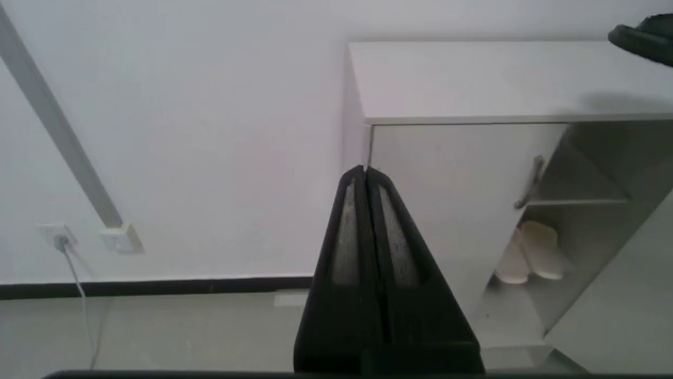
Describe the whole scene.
A low white cabinet stands against a plain white wall, with a pair of pale slippers on its open lower shelf. On the left, a white cord runs down from a wall outlet toward the light floor, and a dark baseboard runs along the bottom of the wall. The dark fingers of a gripper reach up from the bottom of the view.
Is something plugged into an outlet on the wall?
Yes, a white cord is plugged into the outlet at the left.
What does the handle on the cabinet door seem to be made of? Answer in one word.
Metal
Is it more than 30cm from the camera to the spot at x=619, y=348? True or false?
True
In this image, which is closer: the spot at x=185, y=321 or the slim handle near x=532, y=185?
slim handle near x=532, y=185
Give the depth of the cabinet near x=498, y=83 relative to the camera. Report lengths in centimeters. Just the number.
44.5
